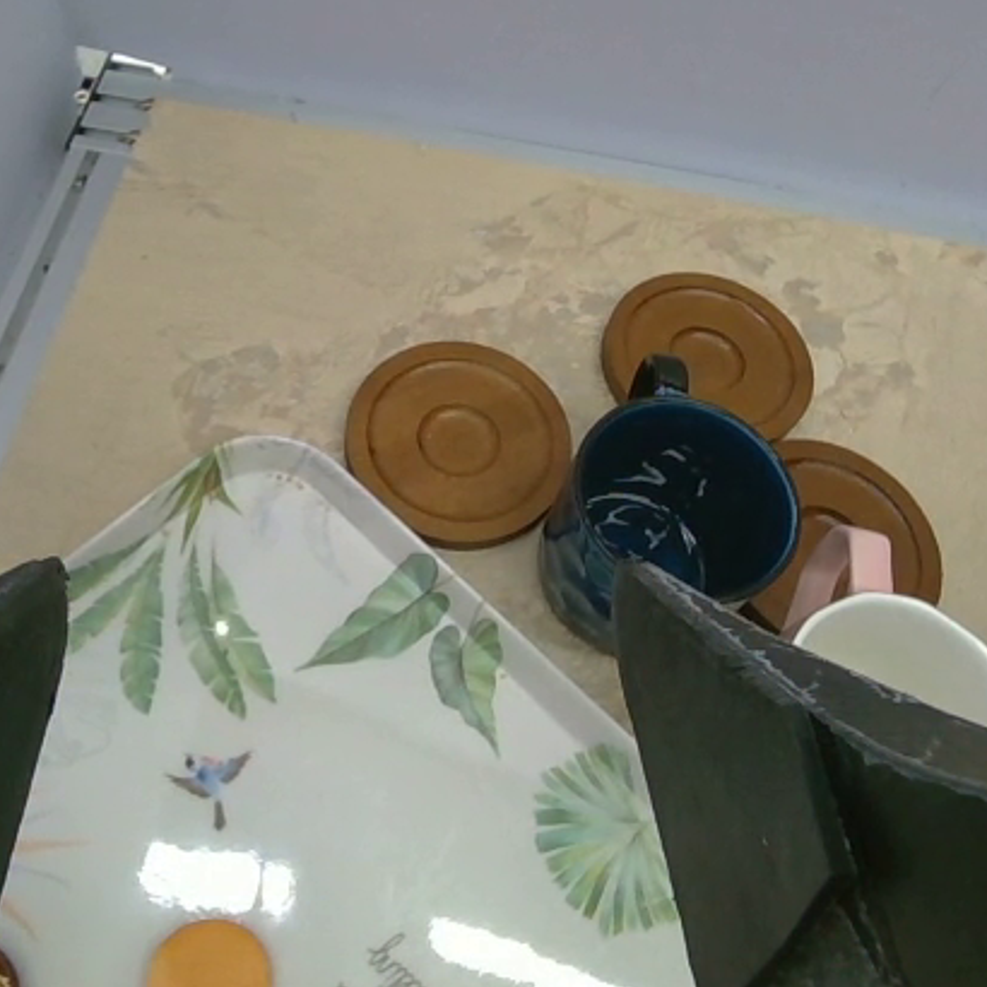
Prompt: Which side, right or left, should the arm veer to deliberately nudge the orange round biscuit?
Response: Left.

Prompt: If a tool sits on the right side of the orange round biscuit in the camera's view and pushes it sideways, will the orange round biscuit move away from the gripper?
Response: Yes.

